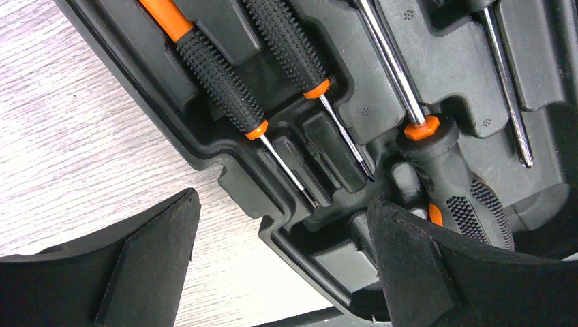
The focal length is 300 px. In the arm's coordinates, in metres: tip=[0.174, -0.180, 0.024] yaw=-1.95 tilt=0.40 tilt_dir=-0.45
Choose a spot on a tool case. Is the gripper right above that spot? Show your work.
Tool case: at (317, 238)
Going straight down, the gripper lands at: (282, 200)
Gap right in the image ≈ 0.018 m
Gap up in the image ≈ -0.022 m
Image right, in the arm's axes = (cos(yaw), sin(yaw)) = (cos(-1.95), sin(-1.95)) = (-0.370, -0.929)
Image up, in the arm's axes = (-sin(yaw), cos(yaw)) = (0.929, -0.370)
Move = gap right × image right + gap up × image up = 0.018 × (-0.370, -0.929) + (-0.022) × (0.929, -0.370) = (-0.027, -0.009) m
Goal = tip + move = (0.174, -0.180) + (-0.027, -0.009) = (0.147, -0.189) m
Distance to move = √((-0.027)² + (-0.009)²) = 0.028 m
Lined up (within 0.02 m)? 0.028 ≥ 0.02, so no
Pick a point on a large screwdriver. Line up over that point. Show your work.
Large screwdriver: at (205, 60)
Going straight down, the gripper lands at: (282, 200)
Gap right in the image ≈ -0.026 m
Gap up in the image ≈ 0.069 m
Image right, in the arm's axes = (cos(yaw), sin(yaw)) = (cos(-1.95), sin(-1.95)) = (-0.370, -0.929)
Image up, in the arm's axes = (-sin(yaw), cos(yaw)) = (0.929, -0.370)
Move = gap right × image right + gap up × image up = -0.026 × (-0.370, -0.929) + 0.069 × (0.929, -0.370) = (0.074, -0.001) m
Goal = tip + move = (0.174, -0.180) + (0.074, -0.001) = (0.248, -0.181) m
Distance to move = √(0.074² + (-0.001)²) = 0.074 m
Lined up before the move (within 0.02 m)? 0.074 ≥ 0.02, so no
